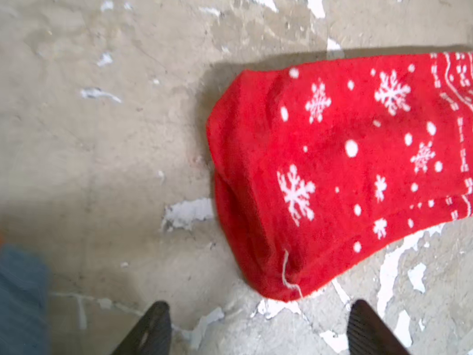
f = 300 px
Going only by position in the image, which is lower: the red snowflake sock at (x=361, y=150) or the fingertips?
The fingertips.
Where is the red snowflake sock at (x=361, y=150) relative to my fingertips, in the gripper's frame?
45 mm to the right / 24 mm up / 62 mm forward.
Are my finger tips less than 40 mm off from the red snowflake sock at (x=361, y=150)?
Nope.
